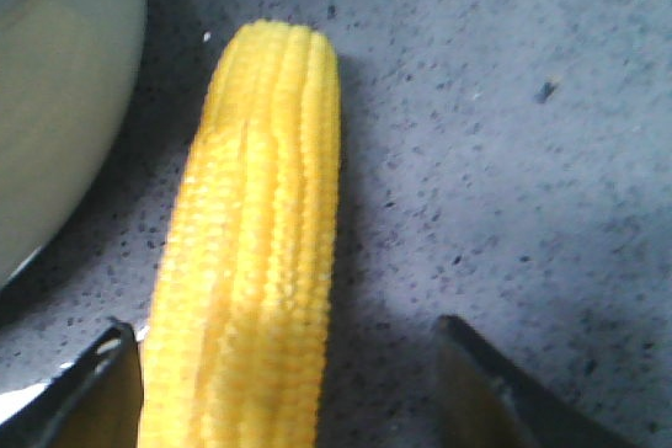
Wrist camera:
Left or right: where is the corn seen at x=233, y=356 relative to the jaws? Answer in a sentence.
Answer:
That's left.
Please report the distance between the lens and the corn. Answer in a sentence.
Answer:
The camera is 151 millimeters from the corn.
